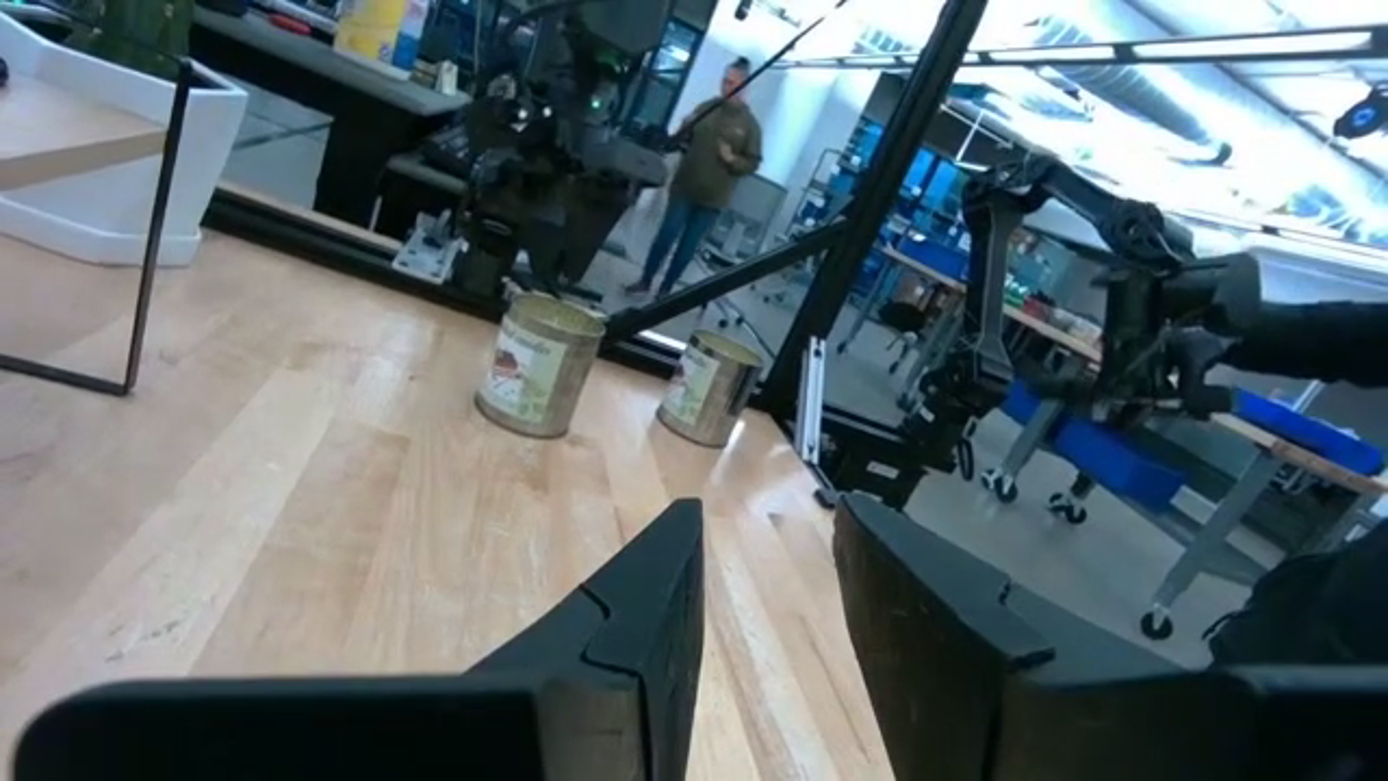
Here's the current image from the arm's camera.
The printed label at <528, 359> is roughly 0.047 meters across.
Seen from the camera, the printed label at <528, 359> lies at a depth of 0.512 meters.
